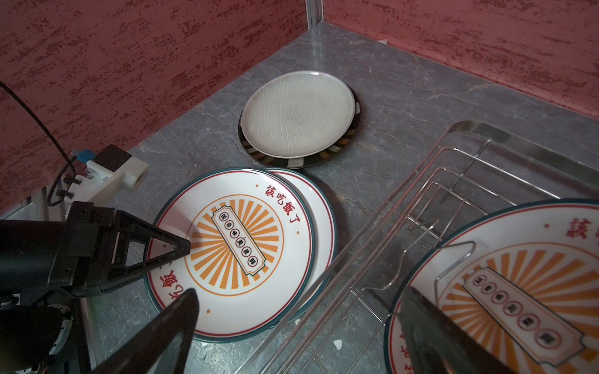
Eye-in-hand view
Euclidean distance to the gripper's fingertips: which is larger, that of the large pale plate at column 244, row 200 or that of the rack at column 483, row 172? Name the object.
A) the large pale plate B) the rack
B
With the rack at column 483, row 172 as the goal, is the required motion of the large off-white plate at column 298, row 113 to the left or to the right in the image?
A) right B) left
A
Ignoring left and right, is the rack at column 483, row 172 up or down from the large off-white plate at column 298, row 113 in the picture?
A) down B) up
A
